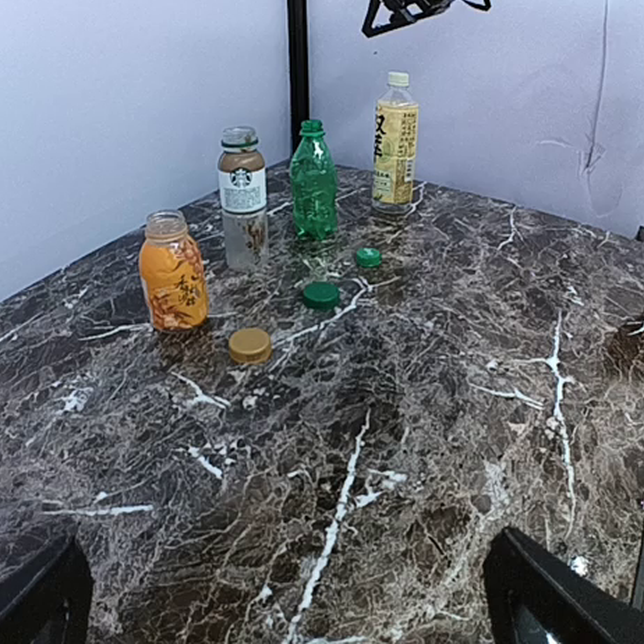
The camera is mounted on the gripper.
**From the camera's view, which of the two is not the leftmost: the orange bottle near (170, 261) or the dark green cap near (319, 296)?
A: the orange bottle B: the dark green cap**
B

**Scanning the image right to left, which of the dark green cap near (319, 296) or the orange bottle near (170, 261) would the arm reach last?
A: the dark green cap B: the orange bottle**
B

